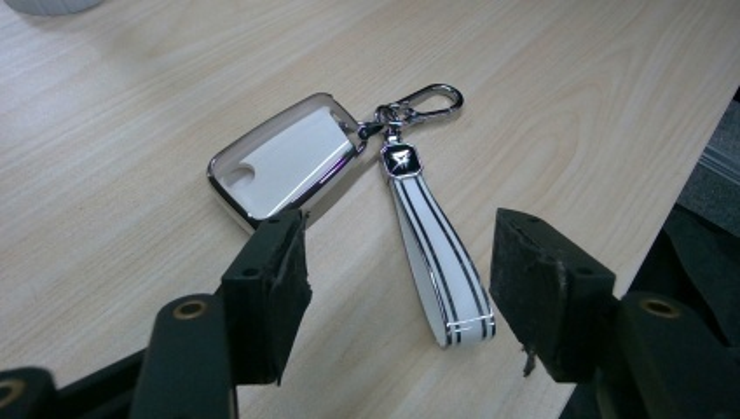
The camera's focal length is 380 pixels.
Operator: Is the width of the key-fob strap above 3.7 cm? Reply YES or NO.
Robot: NO
Operator: How far does the key-fob strap lie from the point of view of this shot? Answer in centimeters. A rough figure will do. Leave out the unit.
Robot: 13
